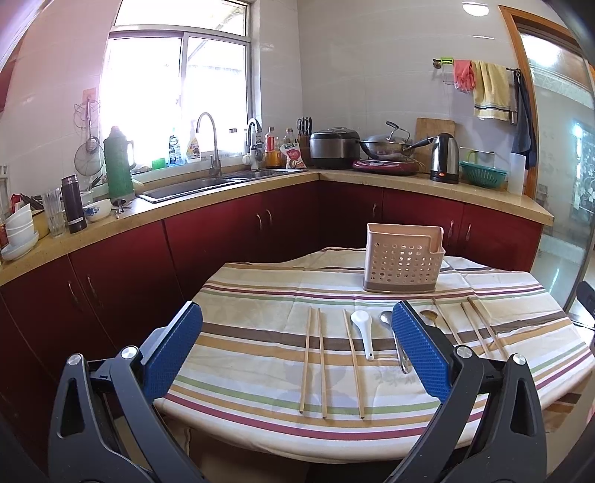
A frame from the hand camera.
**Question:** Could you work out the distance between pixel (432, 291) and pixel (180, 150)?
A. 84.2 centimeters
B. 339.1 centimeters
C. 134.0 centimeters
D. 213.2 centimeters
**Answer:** C. 134.0 centimeters

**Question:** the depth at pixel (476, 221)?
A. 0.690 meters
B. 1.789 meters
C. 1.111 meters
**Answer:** A. 0.690 meters

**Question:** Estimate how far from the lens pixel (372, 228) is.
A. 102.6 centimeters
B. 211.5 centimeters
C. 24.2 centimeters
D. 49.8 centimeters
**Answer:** D. 49.8 centimeters

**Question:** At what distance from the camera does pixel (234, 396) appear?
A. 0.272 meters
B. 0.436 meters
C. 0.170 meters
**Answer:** A. 0.272 meters

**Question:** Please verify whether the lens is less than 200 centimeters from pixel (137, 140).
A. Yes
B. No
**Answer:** A. Yes

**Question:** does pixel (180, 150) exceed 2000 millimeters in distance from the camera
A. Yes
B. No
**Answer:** B. No

